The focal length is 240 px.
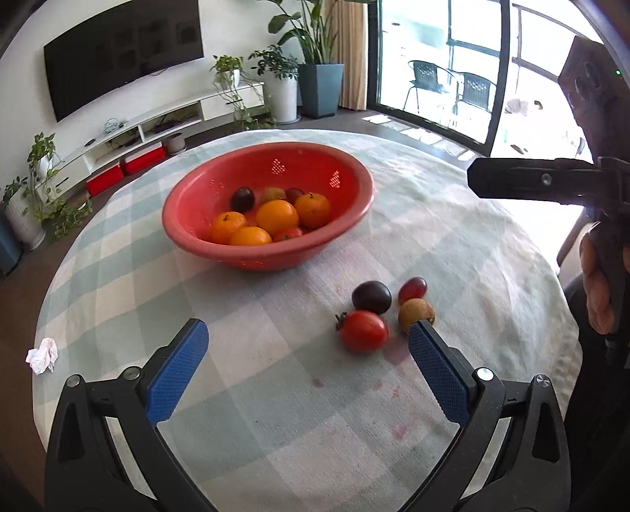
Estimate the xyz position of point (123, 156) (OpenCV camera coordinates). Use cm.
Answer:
(-146.1, -76.3, 141.8)

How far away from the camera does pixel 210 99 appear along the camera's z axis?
1.443 meters

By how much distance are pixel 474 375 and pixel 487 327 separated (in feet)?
0.442

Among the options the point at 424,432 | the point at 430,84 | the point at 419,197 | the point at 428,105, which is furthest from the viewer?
the point at 428,105

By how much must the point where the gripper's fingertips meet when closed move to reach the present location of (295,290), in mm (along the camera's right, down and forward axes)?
(-9, -4, 66)

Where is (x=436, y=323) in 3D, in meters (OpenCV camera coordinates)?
(0.102, 0.056, 0.167)

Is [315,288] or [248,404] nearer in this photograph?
[248,404]

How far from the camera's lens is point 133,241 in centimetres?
24.9

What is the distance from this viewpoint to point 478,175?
15.4 centimetres

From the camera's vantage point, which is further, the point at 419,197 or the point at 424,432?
the point at 419,197

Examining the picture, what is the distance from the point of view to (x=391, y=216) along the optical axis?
25.6cm

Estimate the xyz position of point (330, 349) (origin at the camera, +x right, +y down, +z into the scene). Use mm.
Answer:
(16, 68, 160)

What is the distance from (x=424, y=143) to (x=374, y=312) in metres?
1.965

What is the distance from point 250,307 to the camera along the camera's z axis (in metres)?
0.186

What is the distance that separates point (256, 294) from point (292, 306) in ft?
0.105

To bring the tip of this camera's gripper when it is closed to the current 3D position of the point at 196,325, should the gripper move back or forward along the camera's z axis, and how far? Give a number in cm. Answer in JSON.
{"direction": "back", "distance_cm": 3.3}

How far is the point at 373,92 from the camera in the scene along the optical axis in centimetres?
224.1

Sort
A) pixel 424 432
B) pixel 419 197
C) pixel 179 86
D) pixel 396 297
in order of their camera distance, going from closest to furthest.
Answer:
1. pixel 424 432
2. pixel 396 297
3. pixel 419 197
4. pixel 179 86

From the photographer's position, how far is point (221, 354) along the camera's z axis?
0.159m

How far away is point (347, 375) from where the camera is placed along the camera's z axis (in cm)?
14.6

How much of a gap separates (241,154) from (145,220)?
0.162m

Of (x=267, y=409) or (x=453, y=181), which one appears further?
(x=453, y=181)

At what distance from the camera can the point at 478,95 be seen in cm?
147.3

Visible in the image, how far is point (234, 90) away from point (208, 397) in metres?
1.959

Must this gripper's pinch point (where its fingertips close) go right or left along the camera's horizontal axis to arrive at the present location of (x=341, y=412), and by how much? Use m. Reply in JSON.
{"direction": "right", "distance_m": 0.022}

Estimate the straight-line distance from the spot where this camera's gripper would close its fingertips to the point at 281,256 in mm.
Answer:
41

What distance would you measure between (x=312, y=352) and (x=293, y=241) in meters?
0.078
